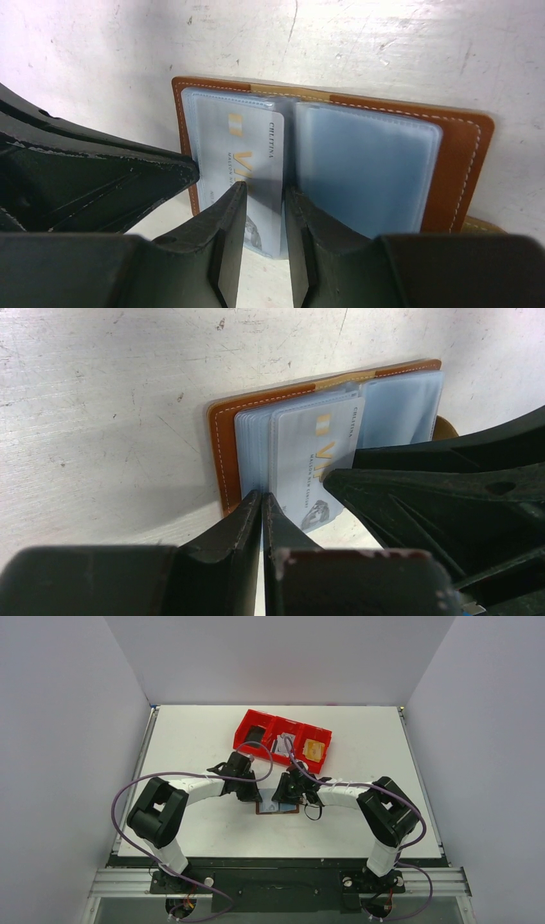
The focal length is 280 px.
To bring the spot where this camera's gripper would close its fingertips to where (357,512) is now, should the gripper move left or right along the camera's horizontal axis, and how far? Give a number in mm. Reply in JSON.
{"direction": "right", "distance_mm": 54}

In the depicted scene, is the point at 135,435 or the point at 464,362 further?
the point at 464,362

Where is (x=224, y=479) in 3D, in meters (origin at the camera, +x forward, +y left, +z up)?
(0.145, 0.024, -0.007)

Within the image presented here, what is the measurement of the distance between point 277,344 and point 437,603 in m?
0.122

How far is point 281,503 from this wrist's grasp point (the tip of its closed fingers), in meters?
0.012

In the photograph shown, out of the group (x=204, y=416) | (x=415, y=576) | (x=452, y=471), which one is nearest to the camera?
(x=415, y=576)

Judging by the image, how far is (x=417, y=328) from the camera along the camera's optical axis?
16.6 cm

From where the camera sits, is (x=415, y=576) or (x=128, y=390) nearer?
(x=415, y=576)

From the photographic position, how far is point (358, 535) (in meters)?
0.257

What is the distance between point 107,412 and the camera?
106 mm

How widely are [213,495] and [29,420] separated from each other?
83mm

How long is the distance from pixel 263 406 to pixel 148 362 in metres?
0.053

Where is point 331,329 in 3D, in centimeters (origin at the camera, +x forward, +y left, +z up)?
(13.8, -3.0, 6.8)

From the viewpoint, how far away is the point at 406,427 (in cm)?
18.0

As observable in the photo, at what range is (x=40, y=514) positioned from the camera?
0.367 feet

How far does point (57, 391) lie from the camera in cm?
9.6

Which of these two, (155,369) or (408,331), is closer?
(155,369)

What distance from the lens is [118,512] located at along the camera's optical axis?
12.9cm

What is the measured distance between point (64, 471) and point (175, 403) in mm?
51

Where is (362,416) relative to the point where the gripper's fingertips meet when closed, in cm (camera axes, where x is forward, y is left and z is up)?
(0.9, -5.7, 4.5)

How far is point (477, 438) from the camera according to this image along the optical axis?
0.144 m

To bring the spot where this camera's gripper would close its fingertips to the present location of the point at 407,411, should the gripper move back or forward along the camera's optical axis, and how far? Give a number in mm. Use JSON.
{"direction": "forward", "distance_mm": 24}

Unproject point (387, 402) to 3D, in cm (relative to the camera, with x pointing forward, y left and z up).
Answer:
(16.4, -6.9, 3.8)

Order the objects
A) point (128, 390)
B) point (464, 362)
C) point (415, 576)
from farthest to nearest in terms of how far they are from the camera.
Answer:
point (464, 362) → point (128, 390) → point (415, 576)

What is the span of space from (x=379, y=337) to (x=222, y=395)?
9.7 centimetres

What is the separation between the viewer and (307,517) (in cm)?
17.0

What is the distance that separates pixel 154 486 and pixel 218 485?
0.032 m
